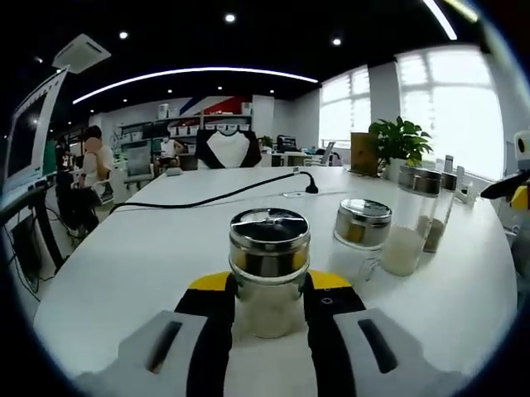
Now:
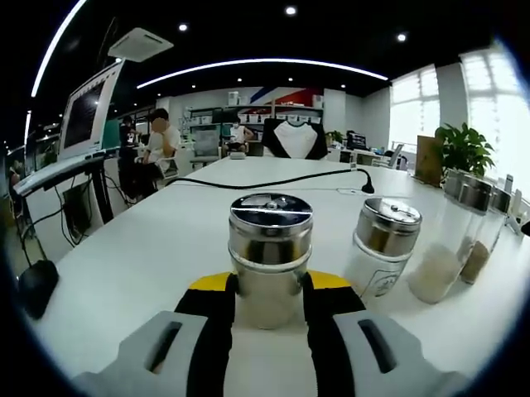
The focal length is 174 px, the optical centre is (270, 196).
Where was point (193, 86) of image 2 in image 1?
[124, 100]
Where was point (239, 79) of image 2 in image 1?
[169, 91]
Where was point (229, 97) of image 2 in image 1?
[159, 110]
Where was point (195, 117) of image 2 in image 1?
[126, 134]
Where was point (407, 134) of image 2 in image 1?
[337, 131]
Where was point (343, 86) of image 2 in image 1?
[272, 91]
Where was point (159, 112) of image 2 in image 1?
[92, 130]
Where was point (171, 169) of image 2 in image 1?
[106, 193]
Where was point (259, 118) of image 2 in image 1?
[188, 130]
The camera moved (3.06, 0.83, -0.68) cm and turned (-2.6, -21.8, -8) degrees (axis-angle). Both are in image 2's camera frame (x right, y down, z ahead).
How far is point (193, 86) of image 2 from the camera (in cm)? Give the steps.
In image 1: (124, 100)
Lens distortion: too large to triangulate
Depth ≈ 444.1 cm
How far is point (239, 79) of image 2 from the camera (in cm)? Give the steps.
In image 1: (169, 91)
Lens distortion: too large to triangulate
Depth ≈ 428.7 cm
